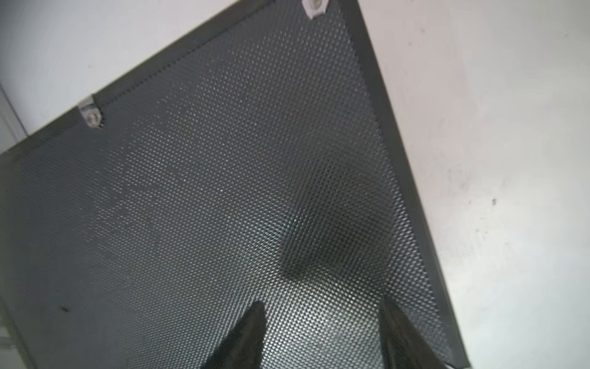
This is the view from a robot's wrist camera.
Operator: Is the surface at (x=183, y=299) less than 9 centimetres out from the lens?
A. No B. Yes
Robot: A.
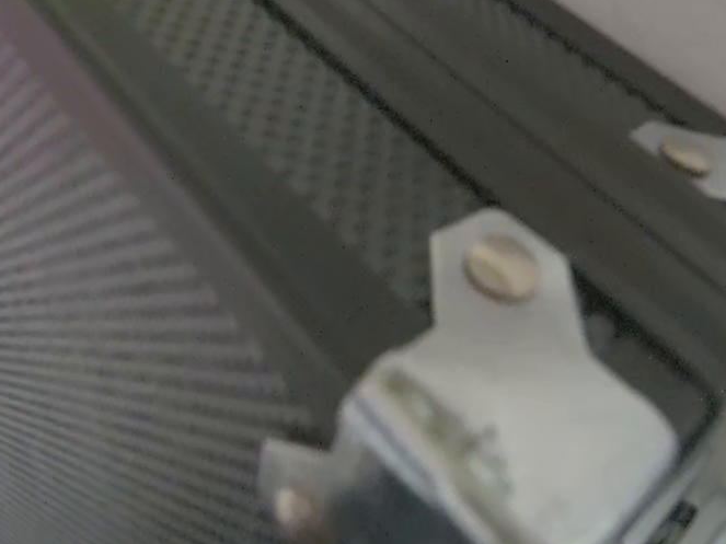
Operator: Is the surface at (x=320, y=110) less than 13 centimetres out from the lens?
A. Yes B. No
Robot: A.
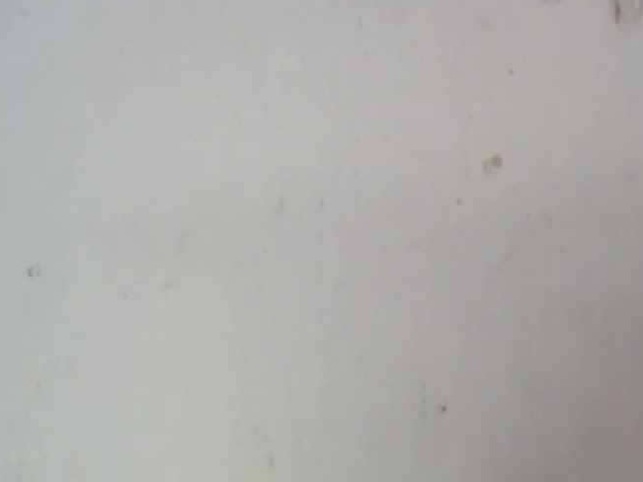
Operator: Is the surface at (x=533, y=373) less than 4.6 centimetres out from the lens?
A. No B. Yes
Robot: A.
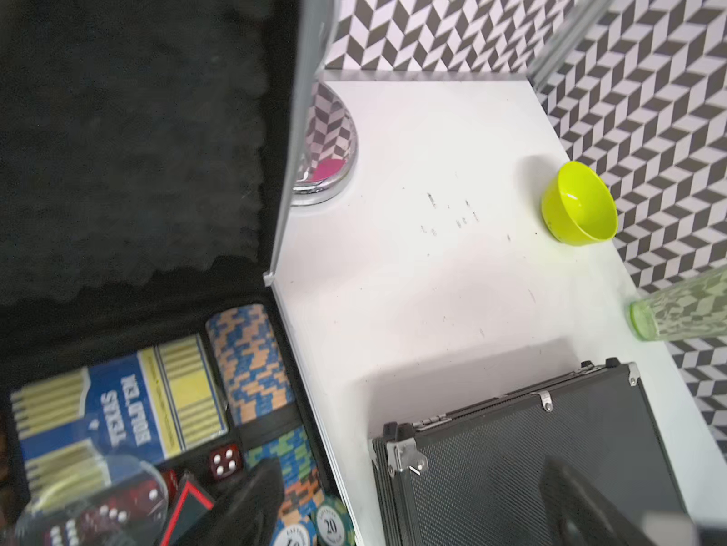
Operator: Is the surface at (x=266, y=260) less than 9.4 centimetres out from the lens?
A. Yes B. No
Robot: B.
